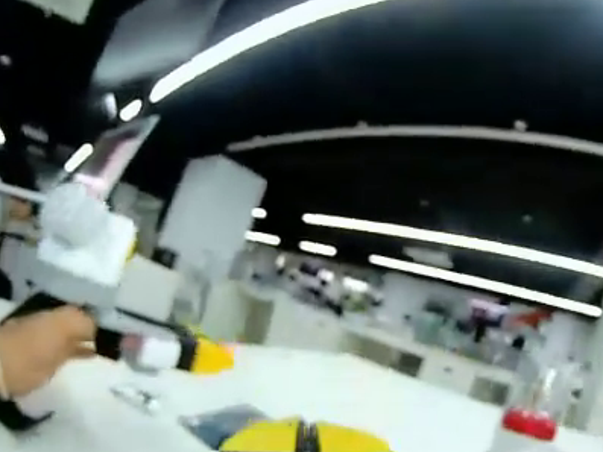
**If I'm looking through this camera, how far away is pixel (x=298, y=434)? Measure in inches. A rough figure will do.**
3in

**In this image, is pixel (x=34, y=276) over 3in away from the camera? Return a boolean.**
true

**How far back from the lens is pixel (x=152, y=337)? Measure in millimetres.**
199mm

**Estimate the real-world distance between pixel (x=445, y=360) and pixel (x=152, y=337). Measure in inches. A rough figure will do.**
89in

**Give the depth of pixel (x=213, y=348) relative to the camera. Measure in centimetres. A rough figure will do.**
25cm

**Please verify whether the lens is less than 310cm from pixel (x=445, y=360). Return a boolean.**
true

